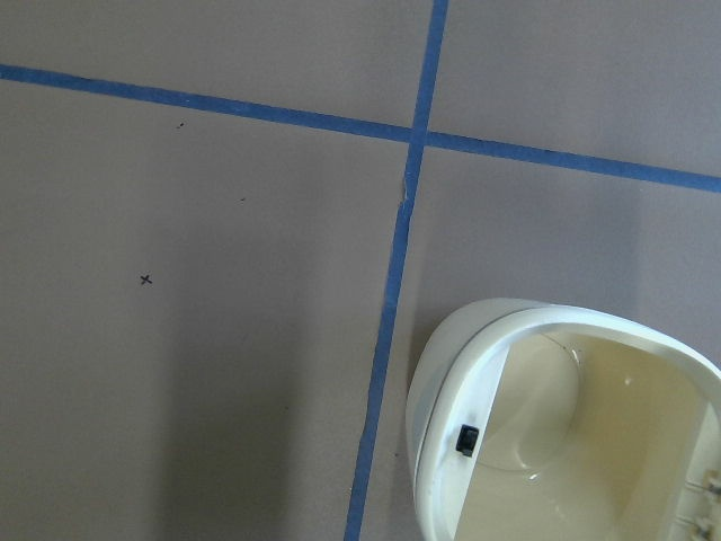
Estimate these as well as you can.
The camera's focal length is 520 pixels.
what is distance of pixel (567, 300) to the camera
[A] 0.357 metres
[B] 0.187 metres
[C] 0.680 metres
A
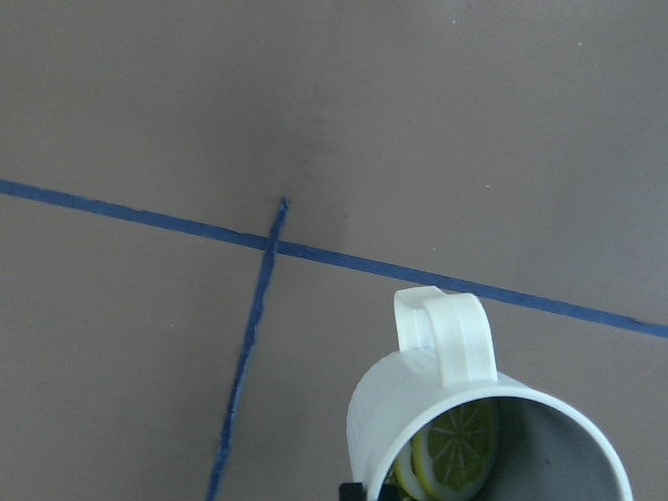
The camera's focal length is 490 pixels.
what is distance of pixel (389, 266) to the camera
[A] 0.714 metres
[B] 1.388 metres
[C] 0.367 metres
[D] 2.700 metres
C
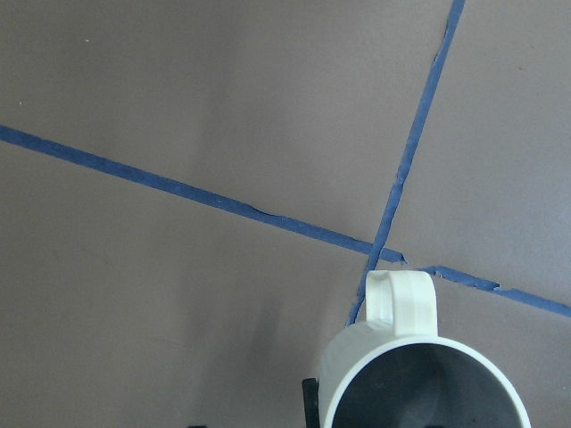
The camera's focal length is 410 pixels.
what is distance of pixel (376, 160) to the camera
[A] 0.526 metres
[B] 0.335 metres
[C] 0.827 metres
B
